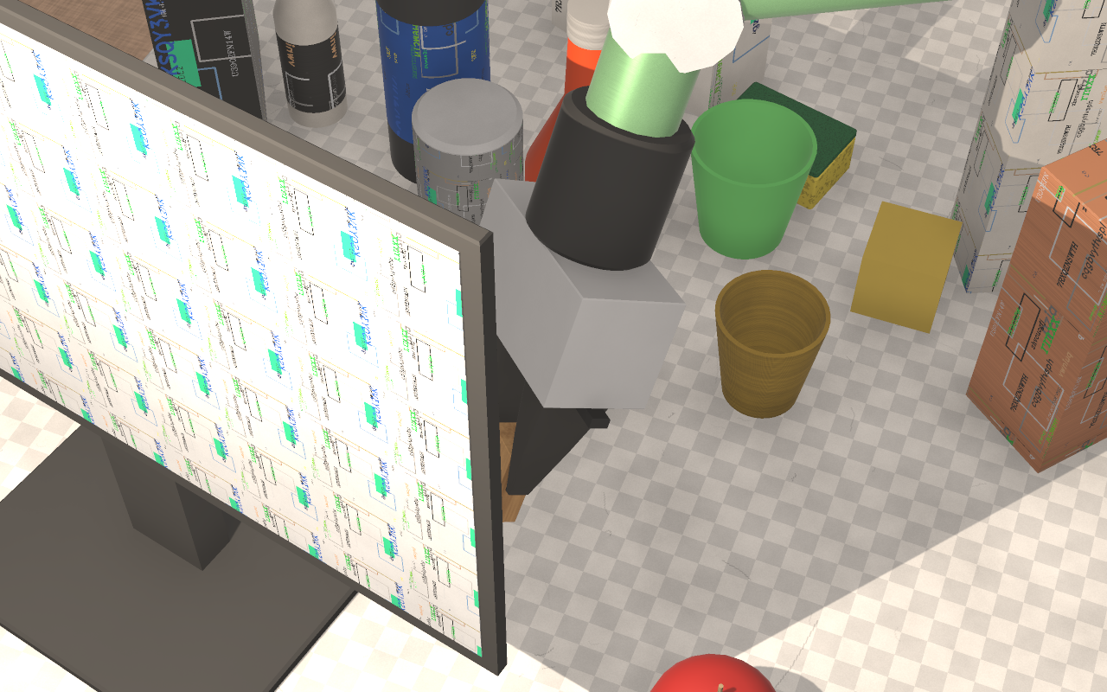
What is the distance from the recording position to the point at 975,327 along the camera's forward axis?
3.595 ft

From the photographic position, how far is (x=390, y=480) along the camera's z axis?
2.324 ft

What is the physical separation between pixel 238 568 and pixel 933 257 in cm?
48.9

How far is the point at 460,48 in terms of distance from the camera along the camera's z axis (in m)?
1.082

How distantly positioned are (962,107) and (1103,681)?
1.594 ft

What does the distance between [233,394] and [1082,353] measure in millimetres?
491

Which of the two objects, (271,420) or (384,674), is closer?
(271,420)

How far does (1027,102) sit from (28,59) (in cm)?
60.2

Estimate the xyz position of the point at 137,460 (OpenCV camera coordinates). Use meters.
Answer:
(-0.232, 0.064, 0.897)

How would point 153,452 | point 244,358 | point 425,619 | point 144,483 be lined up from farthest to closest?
point 144,483 > point 153,452 > point 425,619 > point 244,358

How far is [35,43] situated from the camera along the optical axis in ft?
2.062

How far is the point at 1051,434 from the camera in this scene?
38.93 inches

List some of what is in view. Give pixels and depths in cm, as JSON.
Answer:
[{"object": "can", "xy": [466, 144], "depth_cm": 104.8}]

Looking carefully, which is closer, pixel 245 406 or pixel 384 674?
pixel 245 406

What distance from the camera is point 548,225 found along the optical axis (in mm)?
760

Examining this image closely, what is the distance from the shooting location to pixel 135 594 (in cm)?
94.8

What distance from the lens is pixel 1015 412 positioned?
101.4 cm

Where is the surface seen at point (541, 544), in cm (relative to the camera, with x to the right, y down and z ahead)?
(-0.7, 12.1, 98.3)
